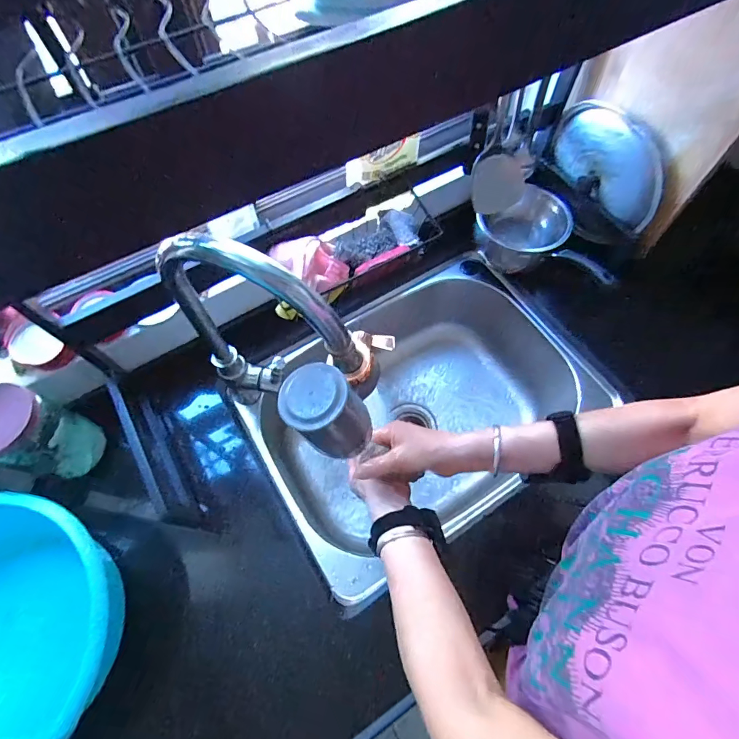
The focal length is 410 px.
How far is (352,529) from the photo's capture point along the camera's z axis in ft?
2.525

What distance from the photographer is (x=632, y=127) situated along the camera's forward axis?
0.581 metres

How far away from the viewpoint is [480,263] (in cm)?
82.5

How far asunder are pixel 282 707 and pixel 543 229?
2.712 feet

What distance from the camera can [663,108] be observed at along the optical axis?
54.5 cm

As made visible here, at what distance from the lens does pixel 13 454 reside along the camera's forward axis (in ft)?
1.632

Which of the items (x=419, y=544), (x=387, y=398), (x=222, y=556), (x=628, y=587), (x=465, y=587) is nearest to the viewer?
(x=628, y=587)

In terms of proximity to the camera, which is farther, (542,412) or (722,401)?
(542,412)

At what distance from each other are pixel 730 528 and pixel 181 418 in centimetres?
67.2

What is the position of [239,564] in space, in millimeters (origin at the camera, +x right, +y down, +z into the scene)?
(-192, 288, 607)

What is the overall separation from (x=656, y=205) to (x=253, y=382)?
2.178 ft

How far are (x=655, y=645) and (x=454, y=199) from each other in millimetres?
687

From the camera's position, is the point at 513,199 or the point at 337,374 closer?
the point at 337,374

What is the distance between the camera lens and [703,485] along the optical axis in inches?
10.18

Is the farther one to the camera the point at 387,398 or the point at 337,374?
the point at 387,398

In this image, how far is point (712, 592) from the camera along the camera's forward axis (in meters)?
0.206

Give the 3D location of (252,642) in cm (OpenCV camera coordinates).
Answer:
(-15.6, 36.4, 54.8)

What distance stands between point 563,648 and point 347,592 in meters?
0.374

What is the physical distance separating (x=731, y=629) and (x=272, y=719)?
0.532 meters

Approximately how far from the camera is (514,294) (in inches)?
30.47

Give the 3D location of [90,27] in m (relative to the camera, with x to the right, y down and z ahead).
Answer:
(-0.215, -0.264, 0.317)

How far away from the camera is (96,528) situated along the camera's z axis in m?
0.655

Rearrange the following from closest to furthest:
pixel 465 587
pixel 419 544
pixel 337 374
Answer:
pixel 337 374, pixel 419 544, pixel 465 587
